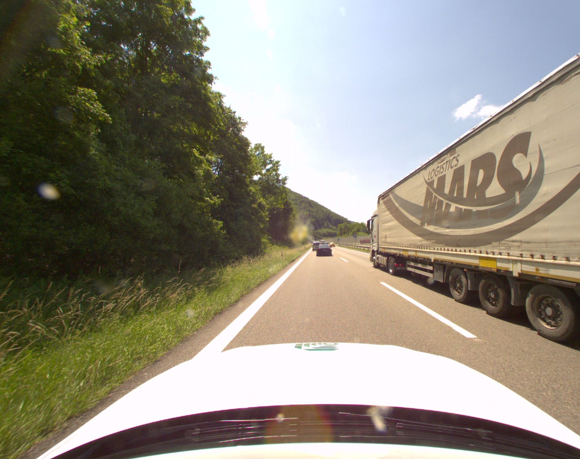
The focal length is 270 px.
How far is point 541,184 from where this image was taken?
3.83m

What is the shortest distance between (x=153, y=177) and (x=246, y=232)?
13.5 meters

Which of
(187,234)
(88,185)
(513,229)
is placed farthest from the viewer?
(187,234)

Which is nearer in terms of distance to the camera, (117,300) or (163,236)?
(117,300)

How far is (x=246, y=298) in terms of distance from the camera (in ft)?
25.4

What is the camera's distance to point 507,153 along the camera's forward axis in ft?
15.1

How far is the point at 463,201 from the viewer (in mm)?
6017

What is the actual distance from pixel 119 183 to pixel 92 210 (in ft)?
3.71

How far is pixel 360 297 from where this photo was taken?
724cm

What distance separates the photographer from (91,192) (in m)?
6.80

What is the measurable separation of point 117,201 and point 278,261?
12.1 meters

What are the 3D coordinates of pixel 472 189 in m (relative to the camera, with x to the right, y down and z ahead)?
(4.09, -0.87, 5.69)

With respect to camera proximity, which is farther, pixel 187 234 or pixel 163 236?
pixel 187 234

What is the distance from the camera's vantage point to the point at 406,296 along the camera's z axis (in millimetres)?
7155

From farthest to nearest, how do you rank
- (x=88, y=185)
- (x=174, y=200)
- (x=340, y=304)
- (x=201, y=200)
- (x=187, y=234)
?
1. (x=201, y=200)
2. (x=187, y=234)
3. (x=174, y=200)
4. (x=88, y=185)
5. (x=340, y=304)

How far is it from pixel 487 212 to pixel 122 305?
770 centimetres

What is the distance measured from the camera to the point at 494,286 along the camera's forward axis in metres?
5.02

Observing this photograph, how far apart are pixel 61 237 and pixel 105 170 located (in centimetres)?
183

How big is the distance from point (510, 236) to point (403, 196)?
19.7 feet

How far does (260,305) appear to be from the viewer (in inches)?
264

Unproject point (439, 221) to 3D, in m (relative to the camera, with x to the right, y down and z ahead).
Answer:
(4.22, -0.21, 7.21)

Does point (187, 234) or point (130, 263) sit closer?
point (130, 263)

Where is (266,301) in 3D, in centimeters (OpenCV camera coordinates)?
(-61, 192, 729)
